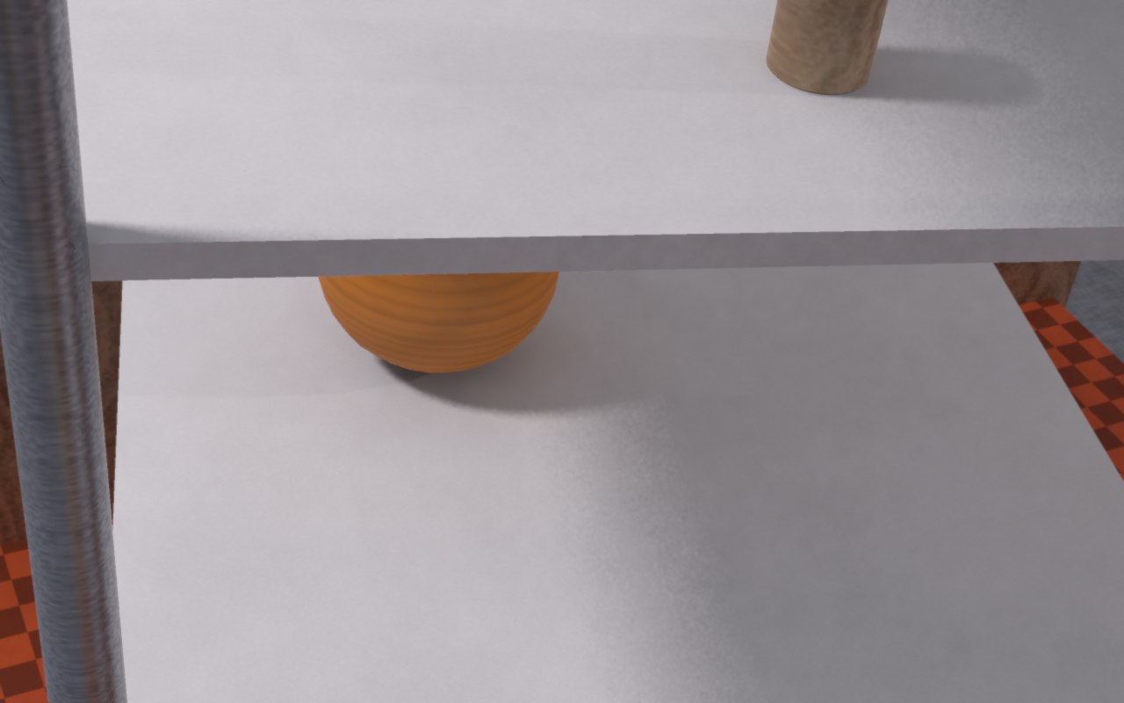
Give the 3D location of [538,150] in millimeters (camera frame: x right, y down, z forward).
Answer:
(-4, -32, 279)

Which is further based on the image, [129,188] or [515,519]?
[515,519]

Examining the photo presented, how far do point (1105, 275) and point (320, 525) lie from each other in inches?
86.35

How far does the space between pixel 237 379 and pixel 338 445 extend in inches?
1.36

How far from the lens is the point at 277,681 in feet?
1.184

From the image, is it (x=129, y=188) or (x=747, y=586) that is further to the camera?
(x=747, y=586)

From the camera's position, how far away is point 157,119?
0.275 metres

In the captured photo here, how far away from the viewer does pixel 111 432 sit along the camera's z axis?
74.3 centimetres

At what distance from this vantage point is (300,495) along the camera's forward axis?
40.4 centimetres

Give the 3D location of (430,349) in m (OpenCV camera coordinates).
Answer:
(-0.031, -0.001, 0.417)

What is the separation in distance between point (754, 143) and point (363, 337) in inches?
6.31

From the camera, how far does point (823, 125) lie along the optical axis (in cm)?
29.4

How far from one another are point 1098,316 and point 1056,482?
2.010 metres

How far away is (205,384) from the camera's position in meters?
0.431

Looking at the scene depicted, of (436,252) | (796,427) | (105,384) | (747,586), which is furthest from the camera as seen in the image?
(105,384)

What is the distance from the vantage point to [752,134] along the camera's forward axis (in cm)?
28.9

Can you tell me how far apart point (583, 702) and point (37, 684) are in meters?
0.400

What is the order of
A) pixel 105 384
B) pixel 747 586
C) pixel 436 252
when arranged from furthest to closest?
pixel 105 384, pixel 747 586, pixel 436 252

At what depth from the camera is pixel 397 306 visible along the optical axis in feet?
1.345

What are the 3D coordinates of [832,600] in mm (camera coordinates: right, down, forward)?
(61, 56, 395)

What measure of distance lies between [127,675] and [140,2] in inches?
5.47

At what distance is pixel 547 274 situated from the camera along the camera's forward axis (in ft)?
1.390
